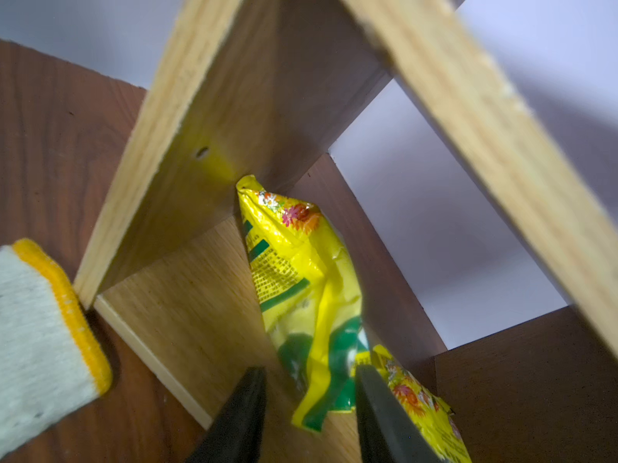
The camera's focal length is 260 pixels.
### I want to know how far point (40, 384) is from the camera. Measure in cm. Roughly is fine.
It's 10cm away.

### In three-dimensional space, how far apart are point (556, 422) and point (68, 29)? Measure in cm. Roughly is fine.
52cm

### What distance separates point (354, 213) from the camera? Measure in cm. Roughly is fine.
Somewhere near 48cm.

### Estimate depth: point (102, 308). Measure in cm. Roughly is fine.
Somewhere near 12cm.

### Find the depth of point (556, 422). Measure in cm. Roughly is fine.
21cm from the camera.

